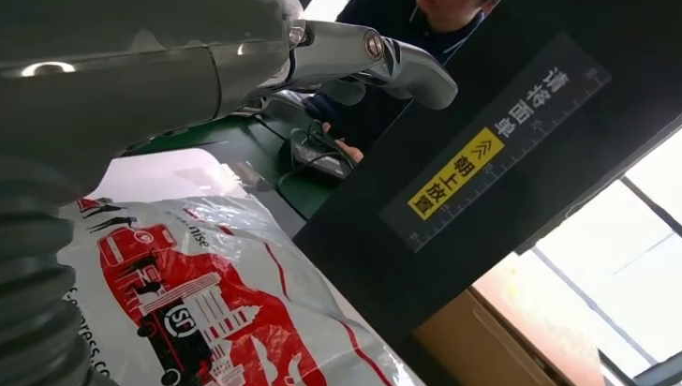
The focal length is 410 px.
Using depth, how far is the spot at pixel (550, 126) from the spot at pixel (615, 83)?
Roughly 5 centimeters in a straight line.
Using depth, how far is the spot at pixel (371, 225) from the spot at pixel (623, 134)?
Roughly 21 centimeters in a straight line.
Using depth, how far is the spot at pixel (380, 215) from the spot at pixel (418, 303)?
Roughly 9 centimeters in a straight line.
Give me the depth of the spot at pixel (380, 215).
It's about 36 centimeters away.
